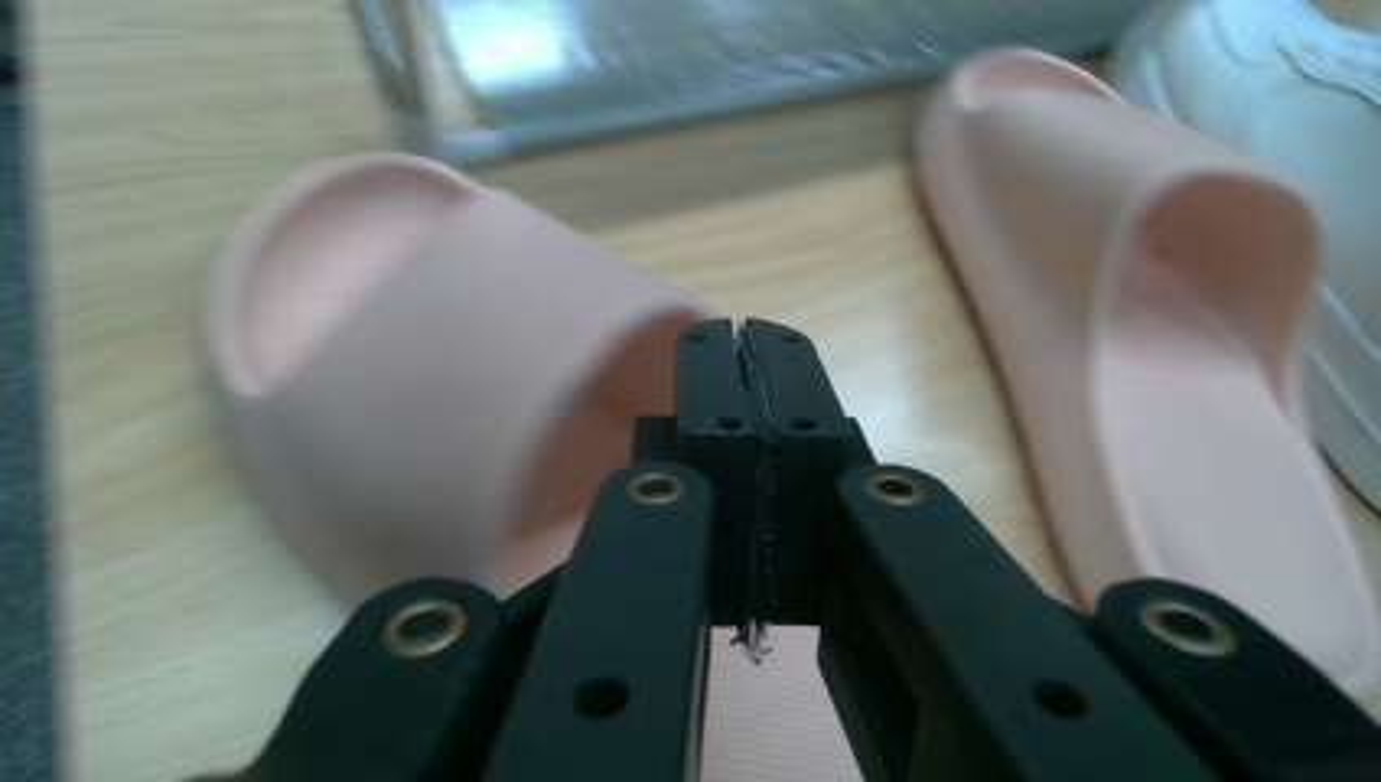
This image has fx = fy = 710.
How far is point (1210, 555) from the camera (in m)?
0.199
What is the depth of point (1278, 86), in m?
0.283
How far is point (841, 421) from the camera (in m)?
0.086
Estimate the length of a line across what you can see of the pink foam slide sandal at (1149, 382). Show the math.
Actual span ≈ 9.9 cm
Endpoints: (1025, 430), (1302, 325)
Span in the image = √((1302 - 1025)² + (430 - 325)²) = 296 px
